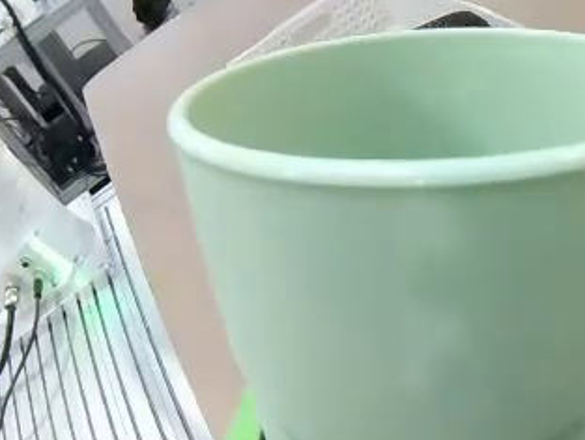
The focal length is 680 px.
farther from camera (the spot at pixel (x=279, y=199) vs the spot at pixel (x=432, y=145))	the spot at pixel (x=432, y=145)
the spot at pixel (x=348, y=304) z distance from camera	2.9 inches
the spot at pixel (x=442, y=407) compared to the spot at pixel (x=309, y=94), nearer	the spot at pixel (x=442, y=407)
